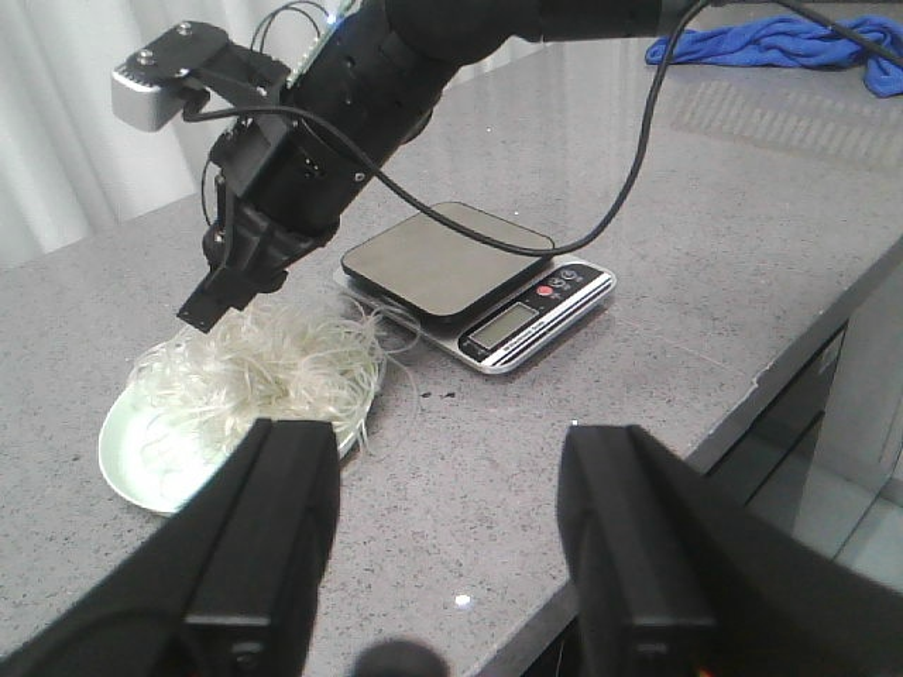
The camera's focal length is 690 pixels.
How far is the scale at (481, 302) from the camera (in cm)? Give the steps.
True size ≈ 19.4 cm
Opposite edges: (342, 263), (571, 326)
Size in pixels = √((571 − 342)² + (326 − 263)²) = 238 px
Depth = focal length × true size ÷ size in pixels = 690 × 19.4 ÷ 238 = 56.2 cm
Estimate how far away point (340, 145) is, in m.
0.328
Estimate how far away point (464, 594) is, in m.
0.358
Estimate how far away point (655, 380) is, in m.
0.469
